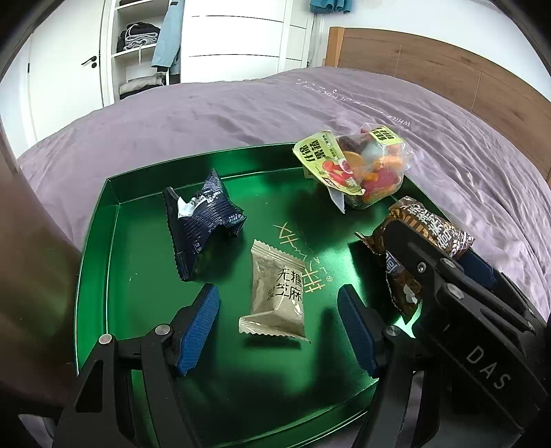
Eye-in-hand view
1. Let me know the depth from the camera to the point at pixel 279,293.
4.1 inches
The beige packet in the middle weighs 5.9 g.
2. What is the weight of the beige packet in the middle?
5.9 g
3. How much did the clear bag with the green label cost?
The photo can't tell us its price.
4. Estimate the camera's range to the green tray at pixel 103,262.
4.8 inches
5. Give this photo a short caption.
Gripper reaching over assorted packets
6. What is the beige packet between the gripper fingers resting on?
The beige packet is lying on the green tray.
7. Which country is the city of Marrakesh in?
Morocco
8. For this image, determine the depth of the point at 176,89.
23.0 inches
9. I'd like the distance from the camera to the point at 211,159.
7.3 inches
